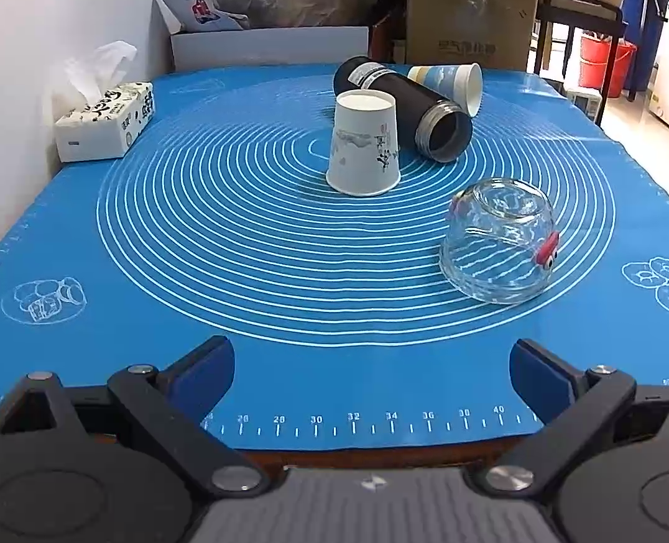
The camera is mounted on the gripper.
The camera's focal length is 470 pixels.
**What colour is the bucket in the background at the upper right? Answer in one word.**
red

**I need to know: is the surface at (592, 301) over 50 cm from the camera?**
Nope.

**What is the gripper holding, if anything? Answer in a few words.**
nothing, it is empty

**Which object lies further away from the lens, the blue-striped paper cup at (451, 82) or the surface at (664, 159)?**
That would be the surface at (664, 159).

**If you measured from the camera, how much farther would the surface at (615, 2) be than the blue mat at (187, 262)?**
35.3 cm farther.

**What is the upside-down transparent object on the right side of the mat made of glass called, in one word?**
jar

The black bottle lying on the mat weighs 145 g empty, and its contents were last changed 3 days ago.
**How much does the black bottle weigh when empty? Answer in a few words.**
145 g

**I want the one farther from the camera, the white paper cup at (364, 150) or the tissue box at (103, 119).**
The tissue box is further away.

